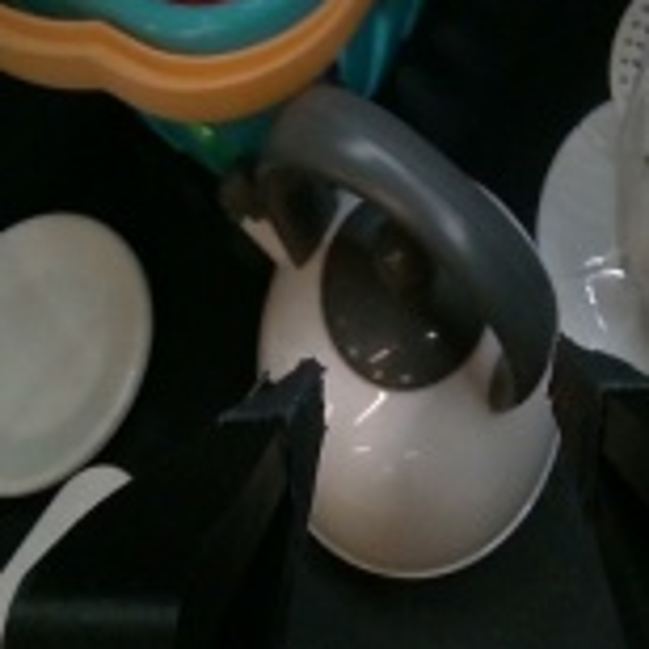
Estimate how far from the lens the spot at 99,35 is. Answer in meters.
=> ~0.185 meters
Estimate how far from the lens the spot at 520,381 is. Answer in meters.
=> ~0.180 meters
Estimate how far from the lens the spot at 541,305 is. Answer in meters.
=> ~0.170 meters
Estimate how far from the lens the spot at 322,65 is. Answer in meters.
=> ~0.184 meters
